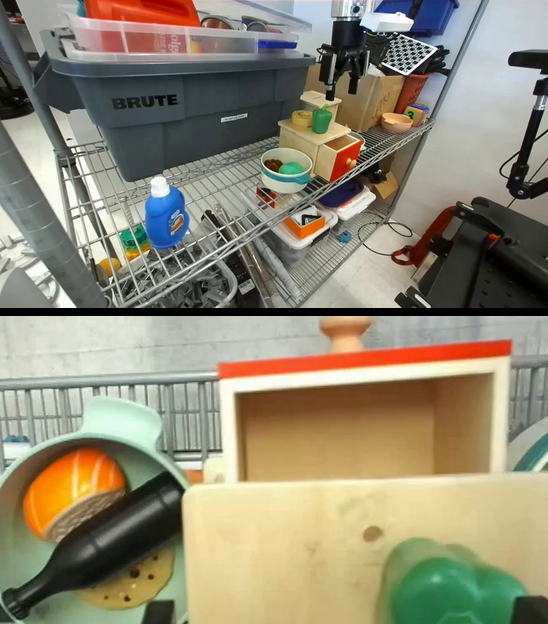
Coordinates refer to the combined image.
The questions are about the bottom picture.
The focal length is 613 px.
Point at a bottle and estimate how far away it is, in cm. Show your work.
Pixel: (104, 536)
Endpoints: (79, 525), (111, 576)
Apparent size = √((111 - 79)² + (576 - 525)²) = 60 px
Physical size ≈ 3.1 cm
Distance = focal length × physical size / apparent size = 613 × 3.1 / 60 = 31.7 cm
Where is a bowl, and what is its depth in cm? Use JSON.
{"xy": [13, 523], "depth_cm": 33.0}
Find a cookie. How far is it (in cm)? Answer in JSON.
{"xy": [133, 581], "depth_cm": 35.1}
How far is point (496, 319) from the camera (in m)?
0.98
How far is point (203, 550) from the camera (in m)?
0.25
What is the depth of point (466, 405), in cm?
27.3
